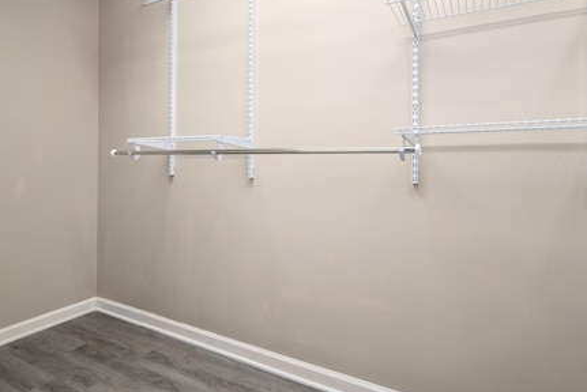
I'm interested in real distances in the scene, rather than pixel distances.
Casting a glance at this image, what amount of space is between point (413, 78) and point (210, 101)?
1.12 metres

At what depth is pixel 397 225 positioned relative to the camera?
61.2 inches

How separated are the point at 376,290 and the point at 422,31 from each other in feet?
3.73

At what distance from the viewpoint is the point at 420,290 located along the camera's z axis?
153cm

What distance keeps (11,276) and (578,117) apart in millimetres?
2935

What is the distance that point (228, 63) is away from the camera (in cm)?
190

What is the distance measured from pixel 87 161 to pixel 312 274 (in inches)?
72.3

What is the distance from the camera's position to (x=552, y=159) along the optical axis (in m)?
1.29

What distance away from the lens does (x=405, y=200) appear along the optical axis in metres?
1.53

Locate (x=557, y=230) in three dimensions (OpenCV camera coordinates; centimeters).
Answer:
(94, 12, 130)

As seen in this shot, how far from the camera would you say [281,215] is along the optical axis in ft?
5.96

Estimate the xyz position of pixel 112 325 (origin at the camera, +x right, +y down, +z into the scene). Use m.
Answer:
(-1.19, 0.84, 2.35)

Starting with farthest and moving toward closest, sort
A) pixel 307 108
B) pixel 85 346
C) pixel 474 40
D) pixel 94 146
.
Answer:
pixel 94 146 → pixel 85 346 → pixel 307 108 → pixel 474 40

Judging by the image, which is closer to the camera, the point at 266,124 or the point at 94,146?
the point at 266,124

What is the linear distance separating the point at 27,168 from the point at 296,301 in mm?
1843

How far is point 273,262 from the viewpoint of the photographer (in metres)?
1.86

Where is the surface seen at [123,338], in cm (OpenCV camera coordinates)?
(-104, 85, 219)

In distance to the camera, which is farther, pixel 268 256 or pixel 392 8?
pixel 268 256

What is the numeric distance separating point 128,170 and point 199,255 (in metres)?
0.82

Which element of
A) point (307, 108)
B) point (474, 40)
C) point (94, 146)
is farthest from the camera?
point (94, 146)

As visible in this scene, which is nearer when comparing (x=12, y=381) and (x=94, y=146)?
(x=12, y=381)

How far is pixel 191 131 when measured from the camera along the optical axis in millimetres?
2060

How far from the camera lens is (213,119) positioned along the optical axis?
198cm
